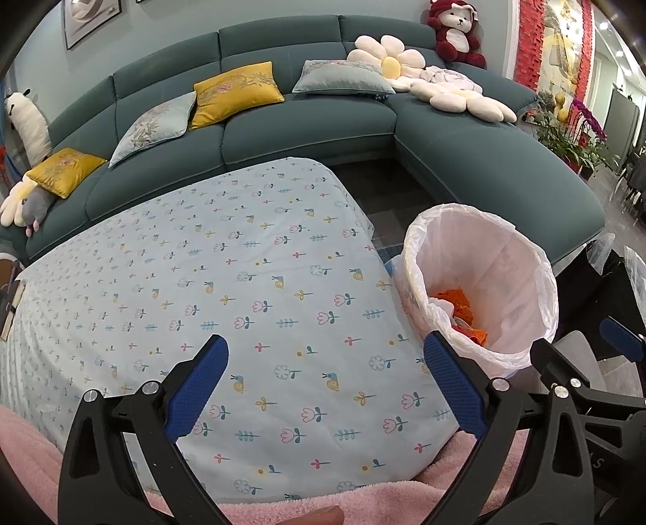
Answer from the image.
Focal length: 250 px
Measured from the camera, the table @ <242, 282> is 313mm away.
Going straight from the spot at pixel <163, 341> to the table @ <242, 282> covers 136mm.
The spot at pixel <163, 341> is at a depth of 261mm.
For the spot at pixel <294, 427> versus the spot at pixel <190, 123>, the deeper object is the spot at pixel <190, 123>.
The camera depth at the spot at pixel <209, 223> is 395mm.
In camera coordinates, the spot at pixel <146, 217> has a depth of 434mm.
Seen from the camera, the spot at pixel <294, 424> lies at a depth of 203mm.
